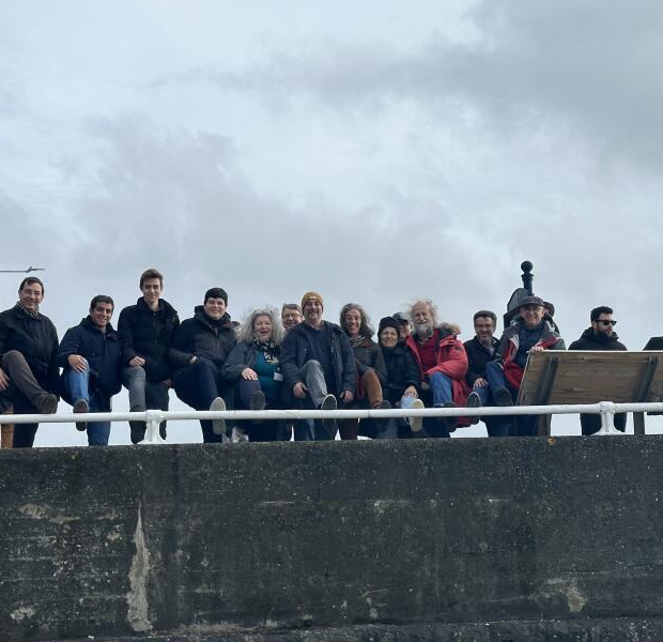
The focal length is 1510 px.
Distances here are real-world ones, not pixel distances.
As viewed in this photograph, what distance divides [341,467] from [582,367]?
1.94 m

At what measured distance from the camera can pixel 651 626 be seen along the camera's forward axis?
27.9 ft

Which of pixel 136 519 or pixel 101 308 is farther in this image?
pixel 101 308

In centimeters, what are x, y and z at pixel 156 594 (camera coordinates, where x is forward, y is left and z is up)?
(833, 97, -152)

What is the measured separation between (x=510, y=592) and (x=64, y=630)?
2536mm

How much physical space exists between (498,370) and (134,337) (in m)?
2.53

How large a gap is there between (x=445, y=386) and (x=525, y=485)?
167cm

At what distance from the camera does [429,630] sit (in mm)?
8318

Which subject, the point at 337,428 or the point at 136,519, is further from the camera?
the point at 337,428

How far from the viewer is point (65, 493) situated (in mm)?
8397

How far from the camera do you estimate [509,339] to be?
10.6 metres

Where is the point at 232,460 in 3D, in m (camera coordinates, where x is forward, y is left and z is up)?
(8.57, 0.56, -0.80)

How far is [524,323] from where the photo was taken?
425 inches

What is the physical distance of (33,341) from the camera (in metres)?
9.85

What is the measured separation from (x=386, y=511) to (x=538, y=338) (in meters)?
2.54

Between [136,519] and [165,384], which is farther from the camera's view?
[165,384]

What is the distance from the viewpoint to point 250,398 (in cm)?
982

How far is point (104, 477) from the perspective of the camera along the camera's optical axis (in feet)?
27.7

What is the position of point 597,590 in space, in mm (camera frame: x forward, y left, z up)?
(8740, -1543, -1562)

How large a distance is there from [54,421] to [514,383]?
3476 millimetres

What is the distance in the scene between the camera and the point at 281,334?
10.7 m
